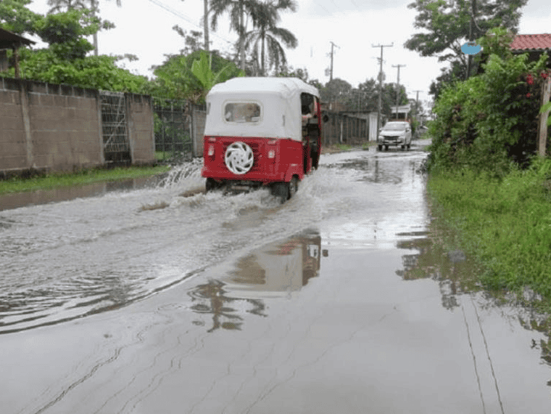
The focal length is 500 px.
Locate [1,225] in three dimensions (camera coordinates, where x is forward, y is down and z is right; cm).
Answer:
(735, 27, -394)

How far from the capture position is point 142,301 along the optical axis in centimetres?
423

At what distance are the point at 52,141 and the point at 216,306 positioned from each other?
11.9m

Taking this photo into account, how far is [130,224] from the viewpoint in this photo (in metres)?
7.35

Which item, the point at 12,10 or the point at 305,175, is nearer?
the point at 305,175

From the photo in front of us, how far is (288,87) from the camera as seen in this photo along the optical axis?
9.75m

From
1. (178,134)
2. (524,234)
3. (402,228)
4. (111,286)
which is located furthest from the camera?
(178,134)

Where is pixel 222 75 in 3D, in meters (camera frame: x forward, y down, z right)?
(26.47, -6.93, -2.80)

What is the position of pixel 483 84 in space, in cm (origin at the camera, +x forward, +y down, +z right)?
(1119, -281, 480)

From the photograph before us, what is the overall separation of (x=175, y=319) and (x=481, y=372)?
7.22 ft

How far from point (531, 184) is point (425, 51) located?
3483 centimetres

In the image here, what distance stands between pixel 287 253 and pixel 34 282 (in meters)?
2.60

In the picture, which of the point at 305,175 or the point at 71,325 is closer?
the point at 71,325

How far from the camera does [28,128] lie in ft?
43.8

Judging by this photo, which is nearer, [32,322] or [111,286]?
[32,322]

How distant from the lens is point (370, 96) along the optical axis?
71708 mm

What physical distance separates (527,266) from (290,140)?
572 cm

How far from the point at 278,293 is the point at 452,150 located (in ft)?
34.6

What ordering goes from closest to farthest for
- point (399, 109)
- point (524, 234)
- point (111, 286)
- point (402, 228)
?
point (111, 286), point (524, 234), point (402, 228), point (399, 109)

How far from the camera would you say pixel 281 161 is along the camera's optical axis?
30.6ft

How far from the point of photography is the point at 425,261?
210 inches

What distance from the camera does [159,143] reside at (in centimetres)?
1934

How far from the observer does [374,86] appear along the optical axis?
72.5 metres
